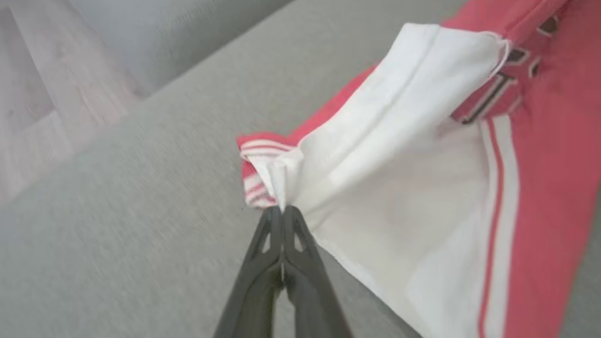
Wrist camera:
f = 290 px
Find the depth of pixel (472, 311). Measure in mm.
148 mm
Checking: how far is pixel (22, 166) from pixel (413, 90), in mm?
1087 mm
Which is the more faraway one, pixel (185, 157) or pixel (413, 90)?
Pixel (185, 157)
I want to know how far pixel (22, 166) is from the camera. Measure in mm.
783 mm
